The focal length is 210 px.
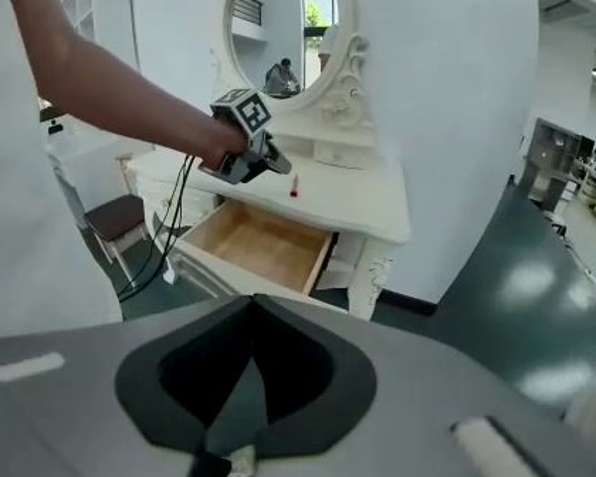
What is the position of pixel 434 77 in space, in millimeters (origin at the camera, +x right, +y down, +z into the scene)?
(496, -510, 560)

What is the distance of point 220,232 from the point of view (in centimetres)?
63.0

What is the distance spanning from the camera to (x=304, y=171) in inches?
26.83

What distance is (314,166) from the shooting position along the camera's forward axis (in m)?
0.71

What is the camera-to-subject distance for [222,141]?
30.1 centimetres

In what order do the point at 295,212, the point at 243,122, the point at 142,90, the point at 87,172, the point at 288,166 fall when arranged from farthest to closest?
the point at 87,172, the point at 295,212, the point at 288,166, the point at 243,122, the point at 142,90

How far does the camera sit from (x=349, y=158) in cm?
67.2

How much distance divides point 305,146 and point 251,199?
1.205ft

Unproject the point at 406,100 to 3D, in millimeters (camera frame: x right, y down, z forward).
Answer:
(407, -465, 641)

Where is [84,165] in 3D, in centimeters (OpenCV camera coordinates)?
(-134.1, -40.9, 88.9)

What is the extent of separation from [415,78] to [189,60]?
3.584 ft

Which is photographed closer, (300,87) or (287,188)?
(287,188)

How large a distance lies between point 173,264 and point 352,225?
455 millimetres

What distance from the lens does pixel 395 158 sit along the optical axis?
0.79 meters

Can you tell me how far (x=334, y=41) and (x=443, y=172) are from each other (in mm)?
629

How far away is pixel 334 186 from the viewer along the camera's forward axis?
0.61m

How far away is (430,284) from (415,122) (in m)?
0.81

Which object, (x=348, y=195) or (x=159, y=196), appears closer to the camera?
(x=348, y=195)

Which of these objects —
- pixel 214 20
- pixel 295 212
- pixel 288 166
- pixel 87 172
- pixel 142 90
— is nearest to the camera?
pixel 142 90

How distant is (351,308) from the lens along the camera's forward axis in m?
0.69

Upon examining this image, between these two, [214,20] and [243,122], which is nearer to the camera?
[243,122]

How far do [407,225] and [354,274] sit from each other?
21.1 centimetres

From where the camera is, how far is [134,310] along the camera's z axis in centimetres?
110.6
